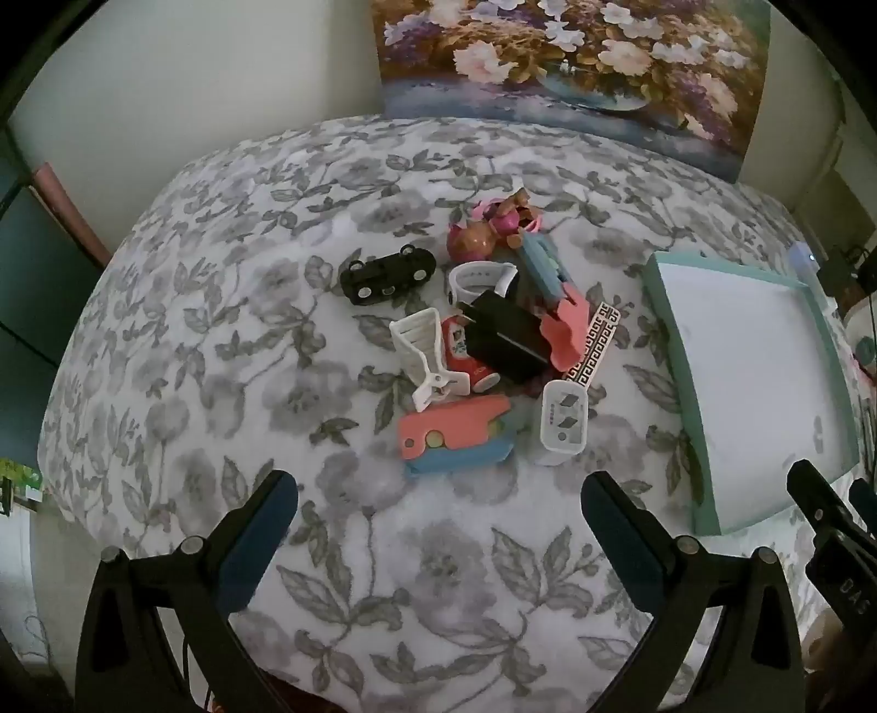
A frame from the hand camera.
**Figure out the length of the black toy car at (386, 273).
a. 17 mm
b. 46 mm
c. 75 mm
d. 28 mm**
c

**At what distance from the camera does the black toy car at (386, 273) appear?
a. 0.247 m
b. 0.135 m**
a

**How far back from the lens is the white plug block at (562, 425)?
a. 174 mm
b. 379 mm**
a

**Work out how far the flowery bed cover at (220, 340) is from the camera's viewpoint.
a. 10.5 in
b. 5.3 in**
a

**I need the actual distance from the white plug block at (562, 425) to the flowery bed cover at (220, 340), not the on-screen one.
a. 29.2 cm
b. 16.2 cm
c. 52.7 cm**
a

